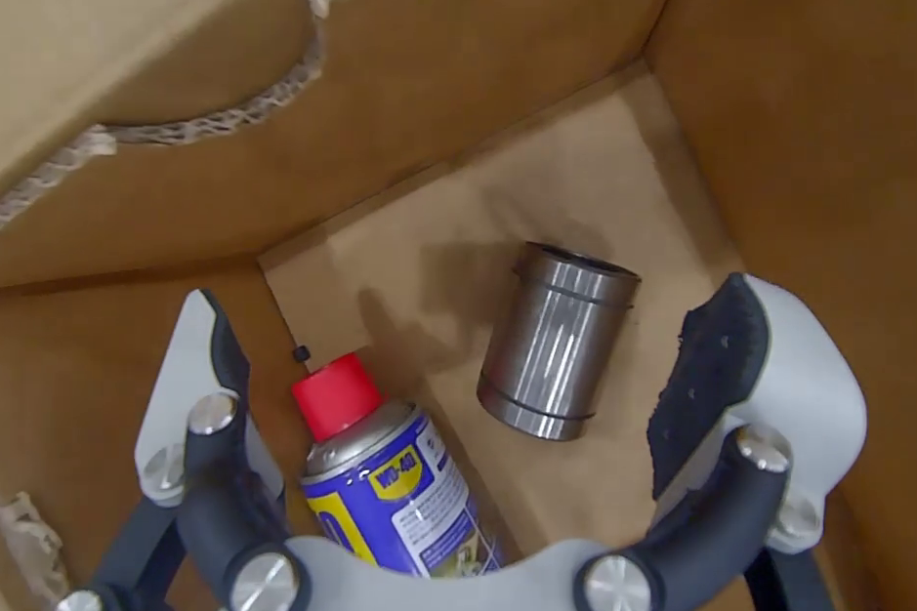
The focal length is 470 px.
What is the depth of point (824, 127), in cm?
11.0
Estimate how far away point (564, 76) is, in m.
0.18
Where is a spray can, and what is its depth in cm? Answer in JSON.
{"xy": [385, 485], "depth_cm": 18.5}
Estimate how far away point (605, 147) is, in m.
0.21
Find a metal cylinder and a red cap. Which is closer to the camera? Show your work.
Metal cylinder: at (560, 342), depth ≈ 17.4 cm
Red cap: at (337, 397), depth ≈ 20.6 cm
Depths: 17.4 < 20.6
Answer: metal cylinder
